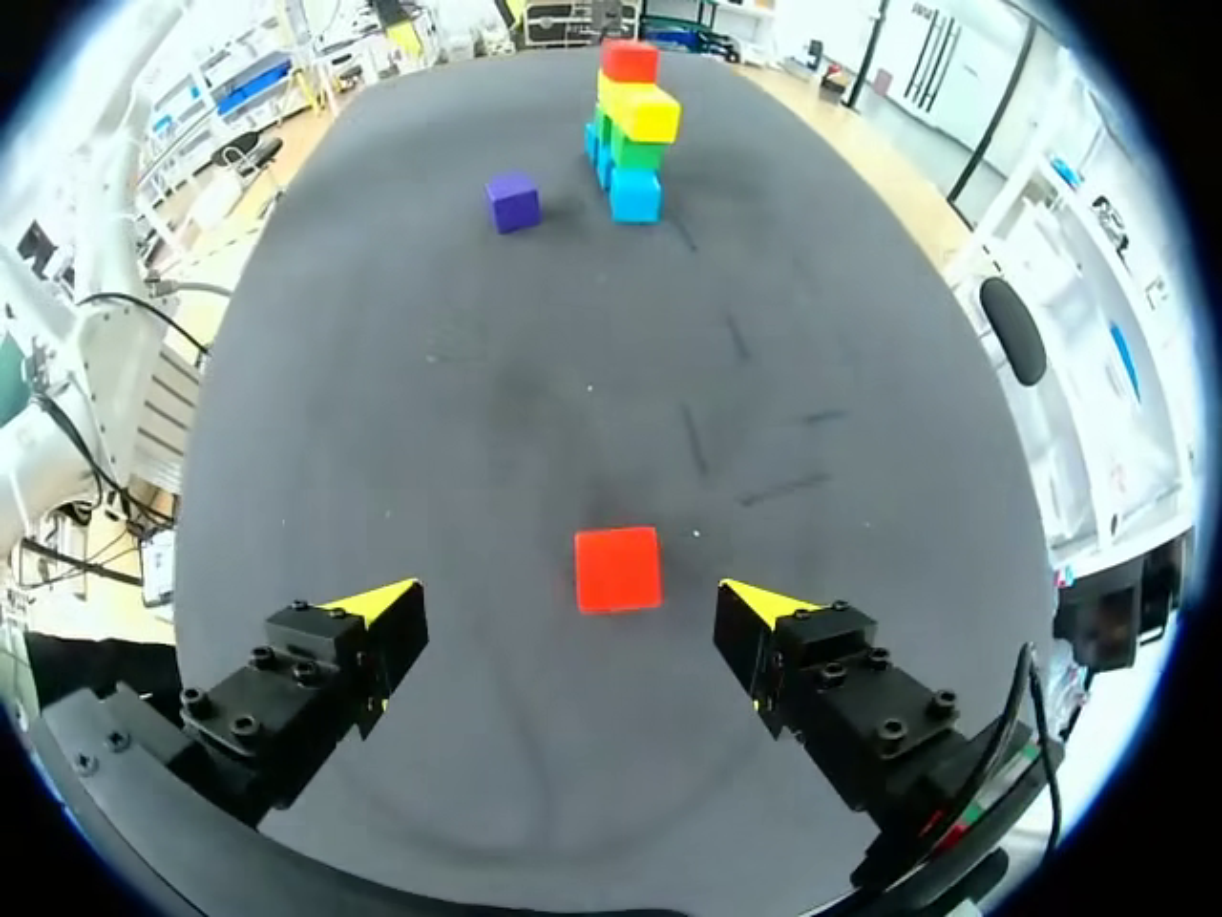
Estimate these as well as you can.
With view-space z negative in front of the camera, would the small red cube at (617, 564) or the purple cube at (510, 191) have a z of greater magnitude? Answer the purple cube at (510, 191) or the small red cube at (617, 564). the purple cube
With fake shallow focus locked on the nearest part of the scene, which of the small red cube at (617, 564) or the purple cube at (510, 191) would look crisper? the small red cube
